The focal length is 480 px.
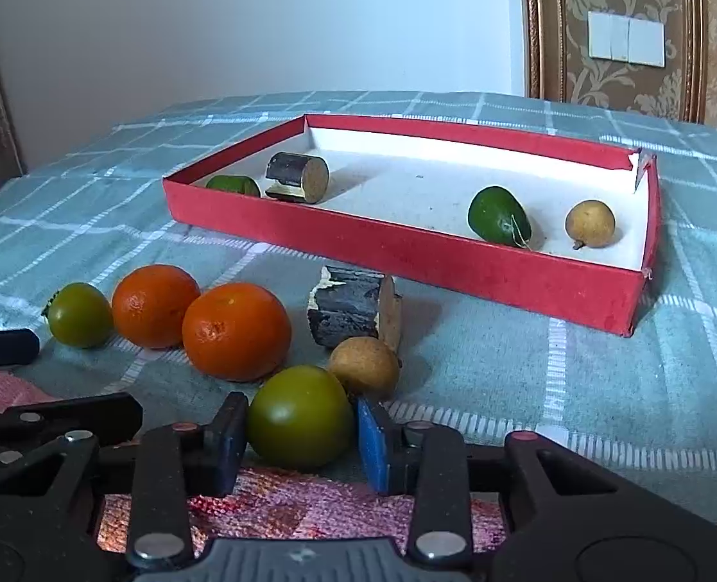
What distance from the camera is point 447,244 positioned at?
218mm

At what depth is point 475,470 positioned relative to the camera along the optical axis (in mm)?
91

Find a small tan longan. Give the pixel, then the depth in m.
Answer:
(363,366), 0.171 m

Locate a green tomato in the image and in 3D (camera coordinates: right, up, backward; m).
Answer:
[299, 418], at (-0.016, -0.035, -0.129)

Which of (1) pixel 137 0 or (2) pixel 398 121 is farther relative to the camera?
(1) pixel 137 0

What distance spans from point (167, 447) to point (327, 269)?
0.13m

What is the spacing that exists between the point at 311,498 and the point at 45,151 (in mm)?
1231

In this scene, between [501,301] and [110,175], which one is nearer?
[501,301]

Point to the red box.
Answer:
[408,254]

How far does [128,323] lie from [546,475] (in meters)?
0.18

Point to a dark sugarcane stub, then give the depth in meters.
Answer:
(354, 308), 0.187 meters

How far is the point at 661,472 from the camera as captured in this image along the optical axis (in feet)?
0.45

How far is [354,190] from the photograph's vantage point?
1.146ft

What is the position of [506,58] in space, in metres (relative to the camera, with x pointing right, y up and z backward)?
(0.300, 0.449, -0.830)

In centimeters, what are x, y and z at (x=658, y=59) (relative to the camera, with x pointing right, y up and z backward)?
(59.2, 43.5, -71.4)

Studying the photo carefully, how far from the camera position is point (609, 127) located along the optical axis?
1.606 feet

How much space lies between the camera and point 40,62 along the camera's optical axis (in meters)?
0.87

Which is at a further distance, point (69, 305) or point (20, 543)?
point (69, 305)

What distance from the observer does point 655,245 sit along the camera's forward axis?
0.659 feet

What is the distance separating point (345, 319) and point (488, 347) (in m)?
0.06

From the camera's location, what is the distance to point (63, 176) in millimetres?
485
